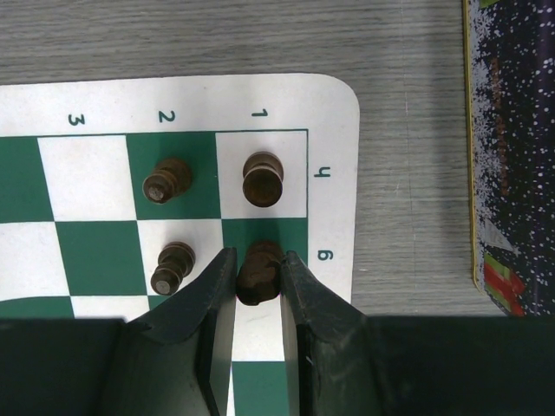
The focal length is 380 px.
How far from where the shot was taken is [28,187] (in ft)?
0.511

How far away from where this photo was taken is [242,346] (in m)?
0.180

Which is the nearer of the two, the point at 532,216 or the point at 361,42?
the point at 532,216

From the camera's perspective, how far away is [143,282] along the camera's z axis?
170mm

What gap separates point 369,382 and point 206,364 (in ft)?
0.165

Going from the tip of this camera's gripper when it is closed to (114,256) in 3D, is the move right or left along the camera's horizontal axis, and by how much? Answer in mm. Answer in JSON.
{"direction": "left", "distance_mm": 65}

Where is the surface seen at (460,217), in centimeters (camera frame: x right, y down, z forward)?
(8.0, 0.4, 16.5)

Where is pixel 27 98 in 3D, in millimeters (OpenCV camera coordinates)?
(-100, -44, 146)

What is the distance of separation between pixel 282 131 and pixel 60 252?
0.113 meters

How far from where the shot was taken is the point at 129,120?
0.149 metres

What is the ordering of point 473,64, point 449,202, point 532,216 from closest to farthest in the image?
point 532,216 < point 473,64 < point 449,202

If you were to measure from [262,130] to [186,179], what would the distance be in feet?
0.120

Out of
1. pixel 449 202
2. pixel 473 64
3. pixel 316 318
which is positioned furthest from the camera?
pixel 449 202

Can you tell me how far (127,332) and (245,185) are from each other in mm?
91

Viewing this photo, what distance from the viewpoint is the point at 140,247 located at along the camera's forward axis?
16.5cm

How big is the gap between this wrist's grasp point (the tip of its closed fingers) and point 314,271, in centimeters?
3.4

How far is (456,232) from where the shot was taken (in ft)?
0.549

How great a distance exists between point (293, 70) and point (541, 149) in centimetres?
8.7

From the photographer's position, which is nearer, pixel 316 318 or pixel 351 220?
pixel 316 318

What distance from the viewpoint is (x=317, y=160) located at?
6.14 inches

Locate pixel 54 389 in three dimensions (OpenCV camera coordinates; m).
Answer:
(-0.019, 0.015, 0.030)

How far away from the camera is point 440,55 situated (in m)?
0.146

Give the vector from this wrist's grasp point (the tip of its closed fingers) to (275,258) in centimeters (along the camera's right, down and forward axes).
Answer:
(0.7, 0.1, 0.3)

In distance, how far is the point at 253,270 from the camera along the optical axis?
5.50 inches

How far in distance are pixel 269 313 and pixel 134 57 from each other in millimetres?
124

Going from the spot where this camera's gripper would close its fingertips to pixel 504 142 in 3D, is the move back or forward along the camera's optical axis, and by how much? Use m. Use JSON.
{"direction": "back", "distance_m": 0.018}
